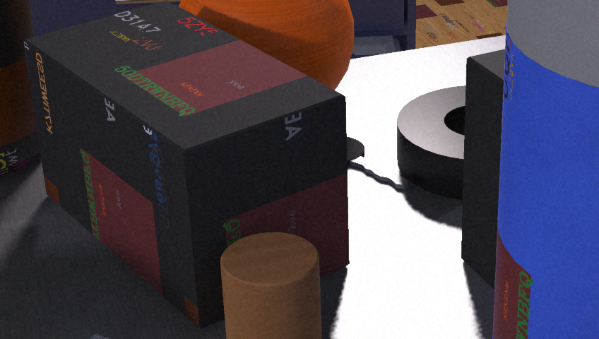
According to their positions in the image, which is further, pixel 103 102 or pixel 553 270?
pixel 103 102

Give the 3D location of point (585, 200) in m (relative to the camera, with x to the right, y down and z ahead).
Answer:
(0.061, 0.007, 0.266)

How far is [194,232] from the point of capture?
422 millimetres

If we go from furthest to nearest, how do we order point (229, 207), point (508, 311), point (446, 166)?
1. point (446, 166)
2. point (229, 207)
3. point (508, 311)

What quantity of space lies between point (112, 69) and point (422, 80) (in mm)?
199

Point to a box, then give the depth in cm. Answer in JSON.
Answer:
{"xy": [186, 147], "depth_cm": 40.9}

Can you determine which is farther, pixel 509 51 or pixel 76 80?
pixel 76 80

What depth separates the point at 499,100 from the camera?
0.421m

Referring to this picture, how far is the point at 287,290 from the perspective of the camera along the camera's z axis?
0.407 meters

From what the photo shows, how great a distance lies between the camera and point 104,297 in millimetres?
461

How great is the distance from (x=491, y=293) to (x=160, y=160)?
129 millimetres

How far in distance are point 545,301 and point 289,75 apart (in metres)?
0.190

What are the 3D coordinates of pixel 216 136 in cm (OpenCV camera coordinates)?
(-2.7, -1.1, 41.5)

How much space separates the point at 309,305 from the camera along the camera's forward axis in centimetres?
41.6

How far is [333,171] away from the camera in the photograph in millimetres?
450

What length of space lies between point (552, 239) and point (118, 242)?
0.779 ft

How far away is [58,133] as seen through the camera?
495 millimetres

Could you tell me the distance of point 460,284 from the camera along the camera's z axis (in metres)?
0.460
